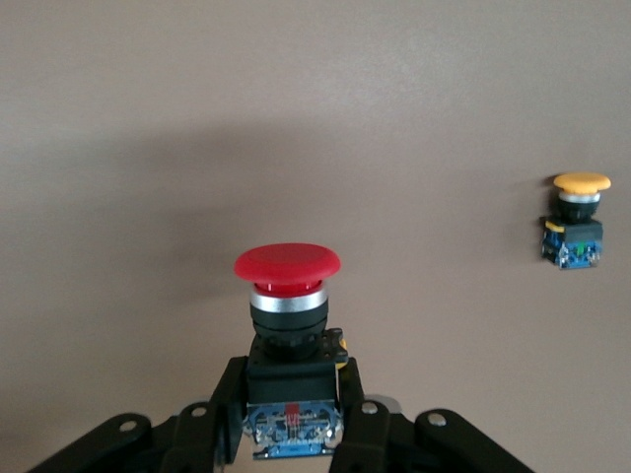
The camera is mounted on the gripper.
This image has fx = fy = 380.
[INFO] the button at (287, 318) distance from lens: 0.13 meters
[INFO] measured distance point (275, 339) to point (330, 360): 0.02 meters
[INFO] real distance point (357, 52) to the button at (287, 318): 0.23 meters
